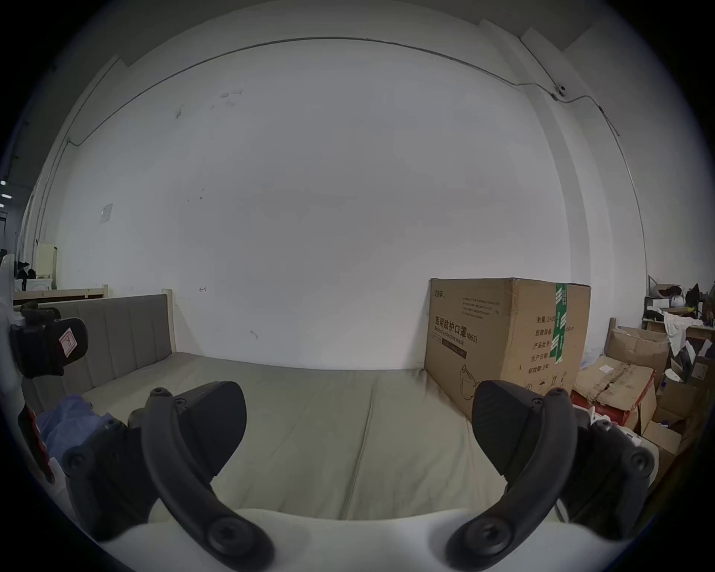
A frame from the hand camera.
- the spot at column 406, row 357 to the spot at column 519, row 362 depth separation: 596 millimetres.
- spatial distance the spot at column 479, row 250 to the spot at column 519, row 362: 765 millimetres.
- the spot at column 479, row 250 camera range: 1076 millimetres.
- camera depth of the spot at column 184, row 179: 957 millimetres.
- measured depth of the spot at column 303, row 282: 1036 millimetres.
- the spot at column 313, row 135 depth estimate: 1006 millimetres.
